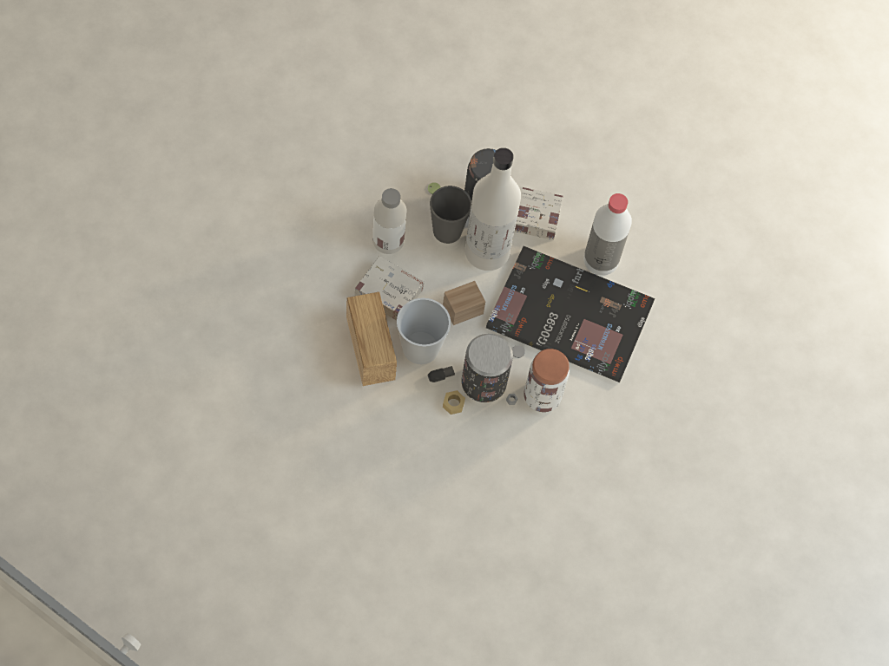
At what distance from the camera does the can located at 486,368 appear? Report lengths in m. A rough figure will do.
around 2.7 metres
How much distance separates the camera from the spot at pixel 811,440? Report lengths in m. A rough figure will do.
around 2.8 metres
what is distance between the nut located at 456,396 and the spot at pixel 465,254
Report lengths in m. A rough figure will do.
around 0.3 metres
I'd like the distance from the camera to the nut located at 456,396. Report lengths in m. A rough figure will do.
around 2.8 metres
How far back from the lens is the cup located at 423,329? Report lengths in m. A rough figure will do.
around 2.8 metres
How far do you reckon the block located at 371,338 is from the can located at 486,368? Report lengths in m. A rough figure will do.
around 0.2 metres
